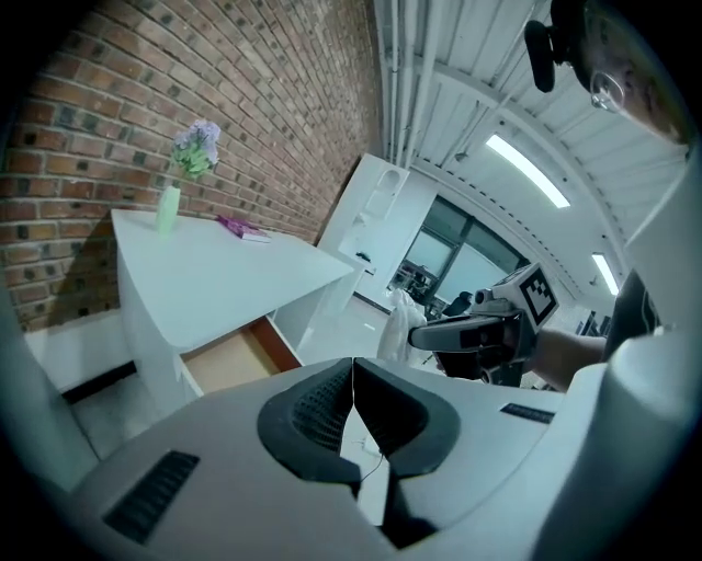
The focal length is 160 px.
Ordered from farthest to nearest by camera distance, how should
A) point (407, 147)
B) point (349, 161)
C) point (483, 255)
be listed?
point (483, 255), point (407, 147), point (349, 161)

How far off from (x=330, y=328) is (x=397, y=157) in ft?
9.76

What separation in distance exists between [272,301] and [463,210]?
4039 millimetres

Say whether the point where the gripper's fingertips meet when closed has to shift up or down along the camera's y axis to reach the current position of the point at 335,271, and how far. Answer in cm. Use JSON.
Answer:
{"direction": "up", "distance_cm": 8.9}

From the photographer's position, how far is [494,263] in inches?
118.57

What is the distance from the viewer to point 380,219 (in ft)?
6.14

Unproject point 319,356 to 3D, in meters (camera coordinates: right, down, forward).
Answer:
(-0.293, 0.708, 1.369)

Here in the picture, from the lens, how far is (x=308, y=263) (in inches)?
33.03

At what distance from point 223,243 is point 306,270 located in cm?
34.7

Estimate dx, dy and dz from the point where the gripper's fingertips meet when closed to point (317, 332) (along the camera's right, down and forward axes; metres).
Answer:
(-0.382, 0.536, 1.574)

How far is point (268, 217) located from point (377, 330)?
209.0cm

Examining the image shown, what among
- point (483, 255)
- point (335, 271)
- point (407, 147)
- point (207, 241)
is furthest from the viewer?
point (483, 255)

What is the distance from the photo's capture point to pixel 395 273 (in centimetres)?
327.0

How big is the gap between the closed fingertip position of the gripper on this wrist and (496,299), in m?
0.19

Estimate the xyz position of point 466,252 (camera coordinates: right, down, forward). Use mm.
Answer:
(2444, -531, 3121)

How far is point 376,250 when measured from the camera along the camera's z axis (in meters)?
3.20

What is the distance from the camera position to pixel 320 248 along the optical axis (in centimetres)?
205.1

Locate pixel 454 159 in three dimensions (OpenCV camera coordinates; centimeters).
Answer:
(177.3, -205.9, 224.4)

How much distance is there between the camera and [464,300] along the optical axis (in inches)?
99.74

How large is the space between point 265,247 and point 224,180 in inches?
15.74

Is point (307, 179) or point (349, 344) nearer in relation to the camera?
point (307, 179)

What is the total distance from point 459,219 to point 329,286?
342.2 cm

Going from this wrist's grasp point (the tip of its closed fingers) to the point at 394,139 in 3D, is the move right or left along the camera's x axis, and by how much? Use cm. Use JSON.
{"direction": "right", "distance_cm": 63.6}

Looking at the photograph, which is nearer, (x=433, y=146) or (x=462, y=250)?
(x=433, y=146)

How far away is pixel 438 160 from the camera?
8.294 feet

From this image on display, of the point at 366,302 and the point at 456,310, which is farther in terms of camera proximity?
the point at 366,302

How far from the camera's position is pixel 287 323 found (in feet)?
3.73
